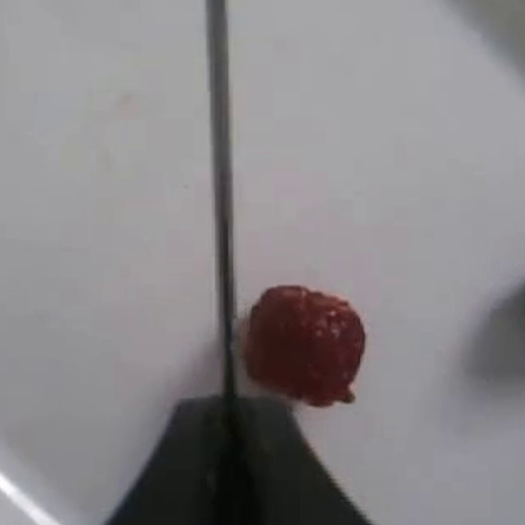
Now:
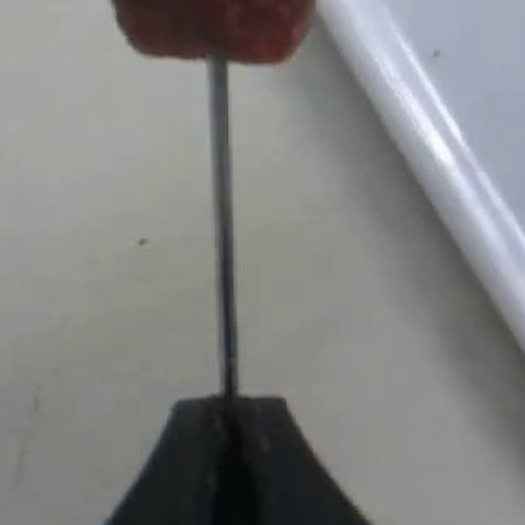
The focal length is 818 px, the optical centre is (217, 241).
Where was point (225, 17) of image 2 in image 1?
moved
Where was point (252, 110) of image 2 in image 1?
out of view
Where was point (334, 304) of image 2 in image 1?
out of view
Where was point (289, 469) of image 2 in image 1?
on the gripper
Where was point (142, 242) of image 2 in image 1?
out of view
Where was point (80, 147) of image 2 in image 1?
out of view
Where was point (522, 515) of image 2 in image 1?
out of view
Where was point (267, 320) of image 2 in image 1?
out of view
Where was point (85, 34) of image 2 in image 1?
out of view
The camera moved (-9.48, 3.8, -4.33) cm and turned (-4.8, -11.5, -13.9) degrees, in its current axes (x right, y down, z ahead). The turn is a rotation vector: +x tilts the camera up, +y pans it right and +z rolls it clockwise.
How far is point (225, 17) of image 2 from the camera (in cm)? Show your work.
In image 1: it moved, so can't triangulate
Estimated depth: about 9.4 cm
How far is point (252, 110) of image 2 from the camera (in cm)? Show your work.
In image 1: out of view, so can't triangulate
Estimated depth: about 23.1 cm
